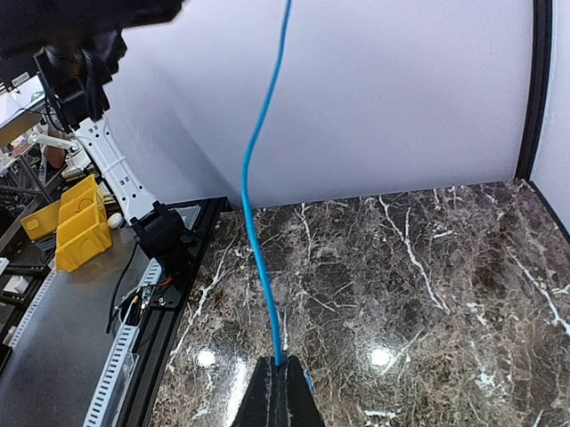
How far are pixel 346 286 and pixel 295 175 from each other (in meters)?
0.293

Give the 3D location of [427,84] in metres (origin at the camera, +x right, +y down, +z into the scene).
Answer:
(0.280, -0.243, 0.486)

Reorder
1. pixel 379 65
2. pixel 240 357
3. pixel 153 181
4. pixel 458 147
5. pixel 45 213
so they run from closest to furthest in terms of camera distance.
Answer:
pixel 240 357
pixel 379 65
pixel 458 147
pixel 153 181
pixel 45 213

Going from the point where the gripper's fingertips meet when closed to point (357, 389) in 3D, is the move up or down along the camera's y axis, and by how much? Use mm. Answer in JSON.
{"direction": "down", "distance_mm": 169}

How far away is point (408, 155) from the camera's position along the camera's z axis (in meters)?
0.591

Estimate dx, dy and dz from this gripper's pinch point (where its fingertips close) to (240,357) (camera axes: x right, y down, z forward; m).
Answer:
(-0.052, 0.155, 0.314)

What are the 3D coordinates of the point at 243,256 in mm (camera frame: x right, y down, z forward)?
(-62, 79, 566)

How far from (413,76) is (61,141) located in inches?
53.13

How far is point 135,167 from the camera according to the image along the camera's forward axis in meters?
0.704

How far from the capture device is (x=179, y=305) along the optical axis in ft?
1.649

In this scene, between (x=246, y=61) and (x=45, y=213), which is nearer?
(x=246, y=61)

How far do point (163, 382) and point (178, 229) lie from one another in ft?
0.829

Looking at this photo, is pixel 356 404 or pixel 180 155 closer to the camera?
pixel 356 404

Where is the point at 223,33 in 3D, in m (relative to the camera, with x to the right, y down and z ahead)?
(-0.096, -0.324, 0.476)

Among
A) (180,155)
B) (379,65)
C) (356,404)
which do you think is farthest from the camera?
(180,155)

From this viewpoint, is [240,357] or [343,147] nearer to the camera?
[240,357]

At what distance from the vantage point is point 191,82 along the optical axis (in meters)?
0.547

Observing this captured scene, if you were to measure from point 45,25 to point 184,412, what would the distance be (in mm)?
449

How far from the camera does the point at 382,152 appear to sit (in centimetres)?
59.7

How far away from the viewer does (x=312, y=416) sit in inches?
2.37

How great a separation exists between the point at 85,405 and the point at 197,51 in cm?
66.1

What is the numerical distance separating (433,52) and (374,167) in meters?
0.271

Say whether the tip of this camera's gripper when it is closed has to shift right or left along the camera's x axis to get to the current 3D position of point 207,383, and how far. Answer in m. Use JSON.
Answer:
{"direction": "left", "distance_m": 0.100}

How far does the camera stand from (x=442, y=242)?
1.538 ft

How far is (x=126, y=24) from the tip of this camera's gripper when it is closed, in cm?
16.5

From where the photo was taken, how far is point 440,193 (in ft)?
1.832

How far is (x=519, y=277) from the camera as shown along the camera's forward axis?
1.206 ft
